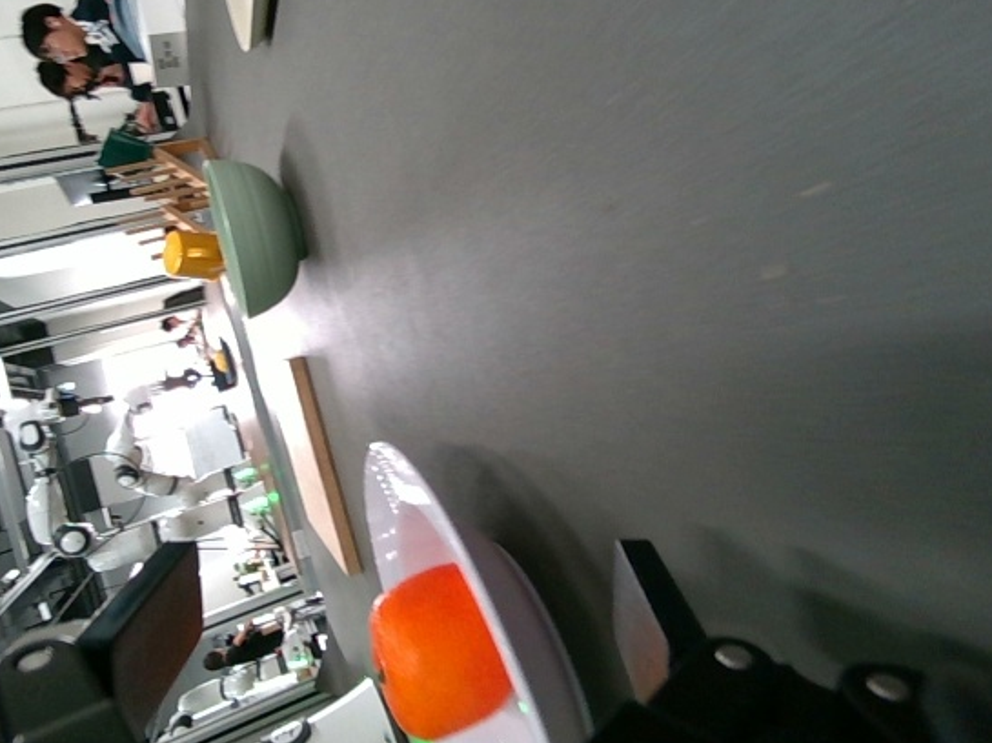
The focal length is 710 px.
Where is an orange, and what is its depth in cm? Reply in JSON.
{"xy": [445, 680], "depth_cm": 29.2}
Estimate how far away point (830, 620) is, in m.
0.136
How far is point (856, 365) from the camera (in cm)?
11.6
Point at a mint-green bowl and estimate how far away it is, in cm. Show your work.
Position in the image: (255, 212)
Endpoints: (239, 163), (279, 301)
Size in pixels = √((279 - 239)² + (301 - 163)²) = 144 px
Real size ≈ 11.2 cm
Depth = focal length · real size / size in pixels = 710 · 11.2 / 144 = 55.2 cm
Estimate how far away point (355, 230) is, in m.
0.402
